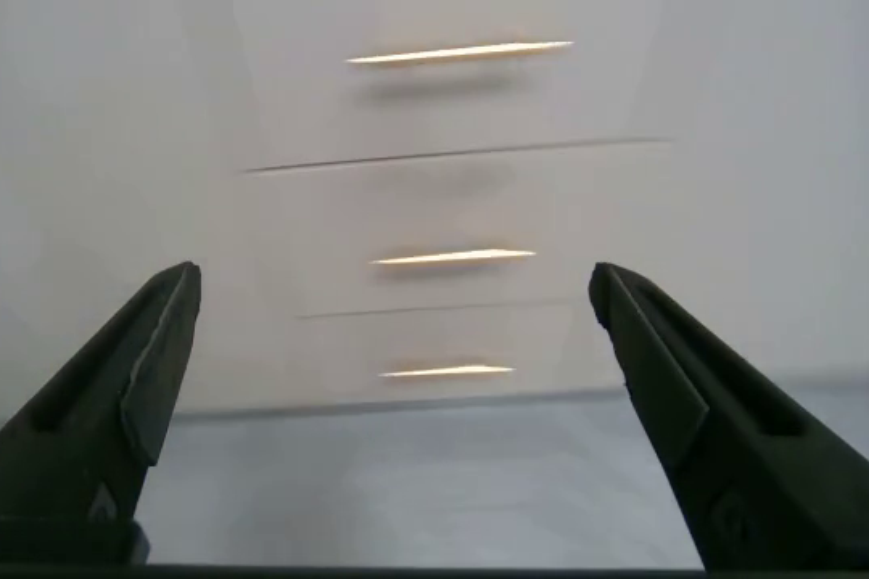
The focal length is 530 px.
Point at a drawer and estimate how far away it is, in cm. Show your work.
Location: (346, 111)
Endpoints: (251, 83), (663, 83)
Size in the image = 663 - 251 = 412 px
Physical size ~ 38.1 cm
Distance = focal length * physical size / size in the image = 530 * 38.1 / 412 = 49.0 cm
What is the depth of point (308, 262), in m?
0.642
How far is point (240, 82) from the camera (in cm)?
47.1
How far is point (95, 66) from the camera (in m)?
0.454
